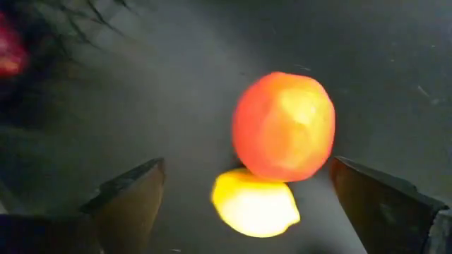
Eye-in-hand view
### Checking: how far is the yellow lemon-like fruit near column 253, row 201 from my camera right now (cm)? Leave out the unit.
17.6

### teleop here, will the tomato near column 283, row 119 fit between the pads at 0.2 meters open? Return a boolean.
true

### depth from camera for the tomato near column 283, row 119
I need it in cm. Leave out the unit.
14.9

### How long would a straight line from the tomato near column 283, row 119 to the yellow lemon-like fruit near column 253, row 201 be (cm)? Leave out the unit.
6.9

